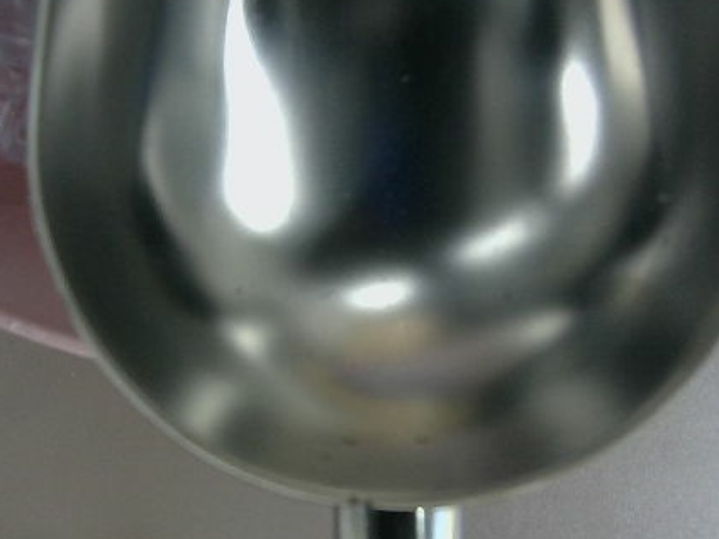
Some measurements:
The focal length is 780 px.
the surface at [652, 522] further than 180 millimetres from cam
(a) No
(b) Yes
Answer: b
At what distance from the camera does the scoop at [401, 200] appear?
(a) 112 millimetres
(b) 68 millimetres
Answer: a
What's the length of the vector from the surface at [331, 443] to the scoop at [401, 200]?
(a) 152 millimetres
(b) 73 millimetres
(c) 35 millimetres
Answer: c
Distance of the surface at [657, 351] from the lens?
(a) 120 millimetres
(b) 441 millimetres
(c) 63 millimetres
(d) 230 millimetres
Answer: a
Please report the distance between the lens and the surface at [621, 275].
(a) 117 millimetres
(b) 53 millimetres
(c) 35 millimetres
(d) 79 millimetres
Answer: a
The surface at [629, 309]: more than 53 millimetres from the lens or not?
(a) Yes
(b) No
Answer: a
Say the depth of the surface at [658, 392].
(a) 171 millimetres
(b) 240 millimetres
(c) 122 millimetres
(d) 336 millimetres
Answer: c
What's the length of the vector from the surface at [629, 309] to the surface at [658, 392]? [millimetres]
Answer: 15 millimetres
